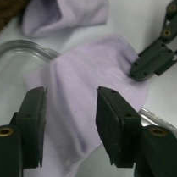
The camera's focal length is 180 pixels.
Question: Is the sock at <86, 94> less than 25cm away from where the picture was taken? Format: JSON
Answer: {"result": true}

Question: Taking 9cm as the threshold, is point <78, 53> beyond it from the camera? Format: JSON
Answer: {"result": true}

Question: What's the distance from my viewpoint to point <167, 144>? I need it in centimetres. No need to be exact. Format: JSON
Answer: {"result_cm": 7}

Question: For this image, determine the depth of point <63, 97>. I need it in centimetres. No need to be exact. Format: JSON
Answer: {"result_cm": 15}

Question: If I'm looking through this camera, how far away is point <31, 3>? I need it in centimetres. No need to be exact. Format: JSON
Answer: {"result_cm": 18}

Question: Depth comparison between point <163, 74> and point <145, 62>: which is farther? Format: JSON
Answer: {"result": "point <163, 74>"}

